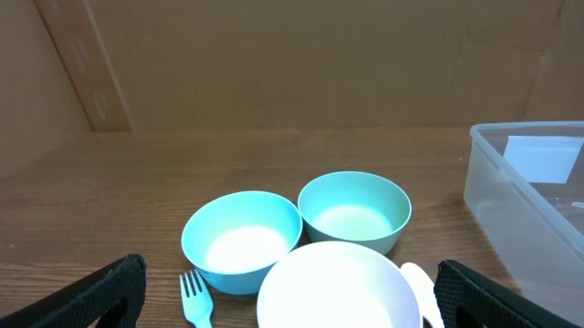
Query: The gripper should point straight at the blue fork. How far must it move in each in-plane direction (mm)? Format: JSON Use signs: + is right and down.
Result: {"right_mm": -87, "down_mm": 159}
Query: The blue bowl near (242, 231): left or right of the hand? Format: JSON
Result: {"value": "left"}
